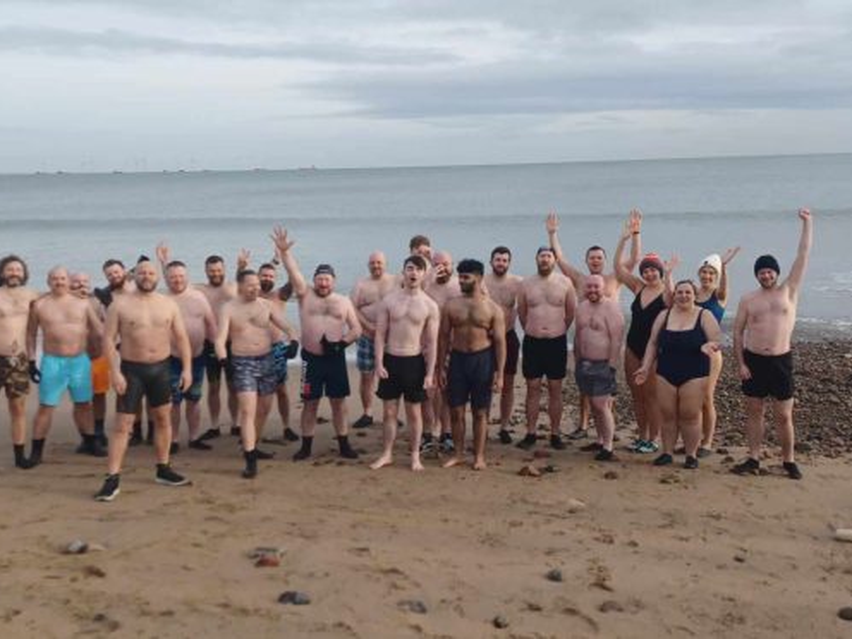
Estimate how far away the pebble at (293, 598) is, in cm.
532.0
